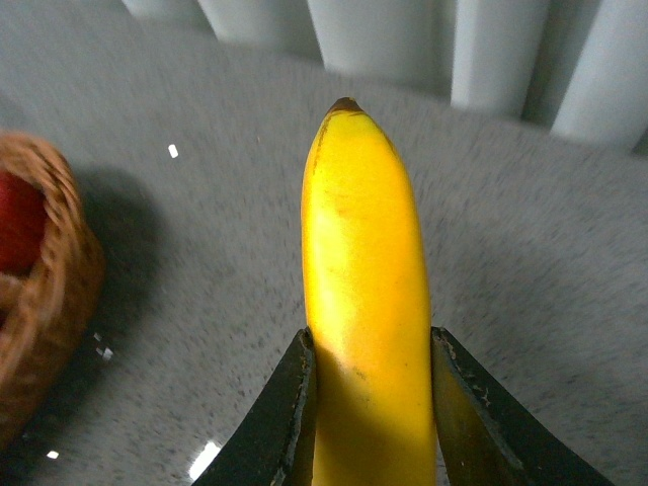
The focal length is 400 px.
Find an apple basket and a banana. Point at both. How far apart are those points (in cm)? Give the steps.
Apple basket: at (48, 303), depth: about 22.4 cm
Banana: at (362, 258), depth: about 9.2 cm
Difference across the image: about 16.7 cm
Depth difference = 22.4 - 9.2 = 13.2 cm
Straight-line distance = sqrt(difference across the image^2 + depth difference^2) = sqrt(16.7^2 + 13.2^2) = 21.3 cm
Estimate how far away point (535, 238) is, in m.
0.239
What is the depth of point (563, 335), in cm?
21.1
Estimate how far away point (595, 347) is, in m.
0.204
